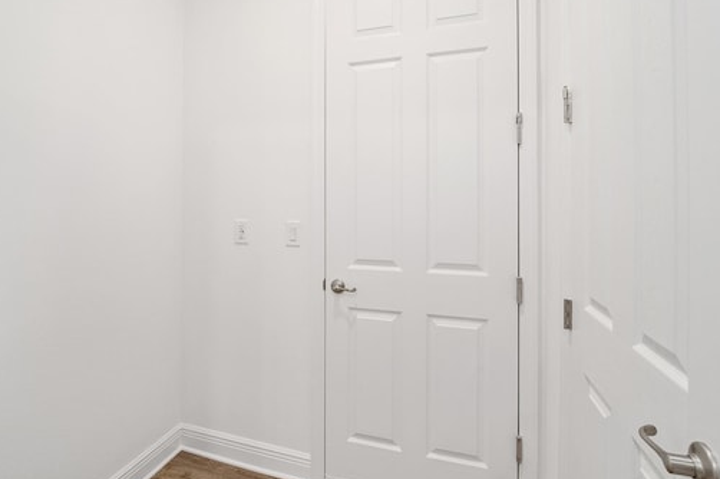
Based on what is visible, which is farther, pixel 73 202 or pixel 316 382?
pixel 316 382

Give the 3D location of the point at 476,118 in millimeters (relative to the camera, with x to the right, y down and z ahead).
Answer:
(475, -502, 1610)

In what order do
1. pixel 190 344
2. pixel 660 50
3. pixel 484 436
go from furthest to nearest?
pixel 190 344
pixel 484 436
pixel 660 50

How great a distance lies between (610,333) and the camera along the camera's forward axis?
3.23ft

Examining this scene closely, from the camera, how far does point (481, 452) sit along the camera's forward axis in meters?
1.68

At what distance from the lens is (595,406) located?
109cm

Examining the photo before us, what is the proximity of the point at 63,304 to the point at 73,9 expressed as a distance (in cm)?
114

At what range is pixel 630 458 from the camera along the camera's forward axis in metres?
0.90

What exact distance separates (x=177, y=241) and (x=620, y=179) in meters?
1.90

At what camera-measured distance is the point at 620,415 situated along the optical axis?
0.94 meters

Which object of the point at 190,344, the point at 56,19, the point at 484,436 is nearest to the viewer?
the point at 56,19

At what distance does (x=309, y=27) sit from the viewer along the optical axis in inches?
69.8

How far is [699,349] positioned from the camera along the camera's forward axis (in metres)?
0.64

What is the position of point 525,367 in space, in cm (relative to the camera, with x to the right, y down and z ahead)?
(64, 50, 162)

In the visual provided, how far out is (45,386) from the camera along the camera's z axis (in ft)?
4.48

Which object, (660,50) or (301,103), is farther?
(301,103)

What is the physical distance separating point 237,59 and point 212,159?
522 mm

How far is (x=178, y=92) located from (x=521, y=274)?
1.87 m

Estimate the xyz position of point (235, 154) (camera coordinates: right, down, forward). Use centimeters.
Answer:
(-63, -44, 192)

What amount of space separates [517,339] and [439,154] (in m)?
0.81

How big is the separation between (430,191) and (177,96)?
1396 millimetres
